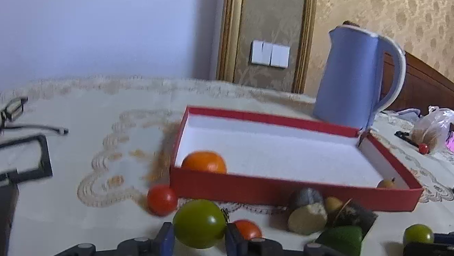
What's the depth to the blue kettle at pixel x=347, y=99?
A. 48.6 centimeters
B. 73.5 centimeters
A. 48.6 centimeters
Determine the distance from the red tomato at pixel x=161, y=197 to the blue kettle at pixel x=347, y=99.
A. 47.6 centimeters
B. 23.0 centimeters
A. 47.6 centimeters
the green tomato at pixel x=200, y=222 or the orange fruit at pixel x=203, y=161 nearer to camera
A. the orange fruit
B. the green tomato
B. the green tomato
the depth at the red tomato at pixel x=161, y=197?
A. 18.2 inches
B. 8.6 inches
B. 8.6 inches
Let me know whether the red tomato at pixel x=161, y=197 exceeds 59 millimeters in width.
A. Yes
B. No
B. No
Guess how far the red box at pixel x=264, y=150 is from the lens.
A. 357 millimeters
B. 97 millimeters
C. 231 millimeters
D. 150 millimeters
A. 357 millimeters
